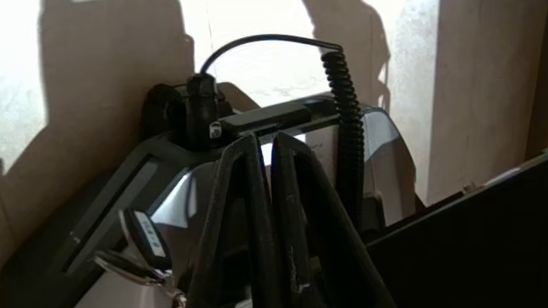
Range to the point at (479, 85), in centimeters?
116.5 cm.
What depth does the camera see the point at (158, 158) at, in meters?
0.456 m.
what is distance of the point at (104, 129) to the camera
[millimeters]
641 mm.
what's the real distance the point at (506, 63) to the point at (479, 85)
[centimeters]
9.3 cm.
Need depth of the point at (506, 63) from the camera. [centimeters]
120.6 cm.
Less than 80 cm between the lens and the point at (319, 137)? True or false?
True.
